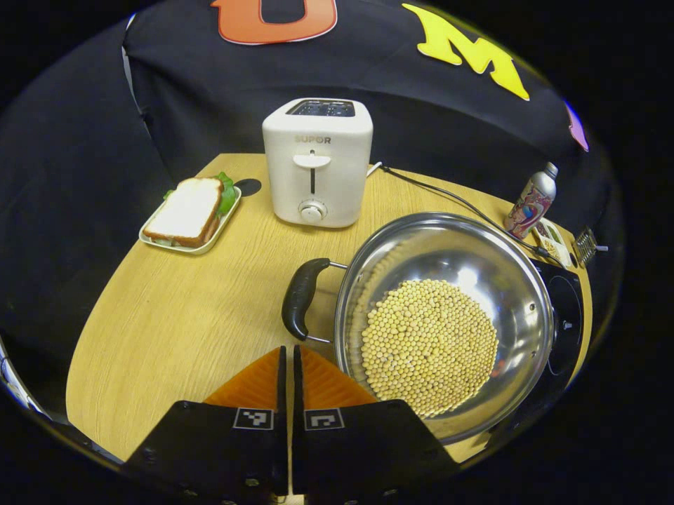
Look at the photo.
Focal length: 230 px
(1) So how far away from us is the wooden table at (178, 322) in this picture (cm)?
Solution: 18.7 cm
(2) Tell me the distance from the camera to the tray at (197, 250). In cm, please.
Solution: 23.7 cm
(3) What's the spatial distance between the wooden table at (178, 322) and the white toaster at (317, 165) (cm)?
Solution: 24.0 cm
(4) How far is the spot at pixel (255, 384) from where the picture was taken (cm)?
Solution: 9.0 cm
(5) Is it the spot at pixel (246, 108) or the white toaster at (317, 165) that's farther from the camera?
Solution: the spot at pixel (246, 108)
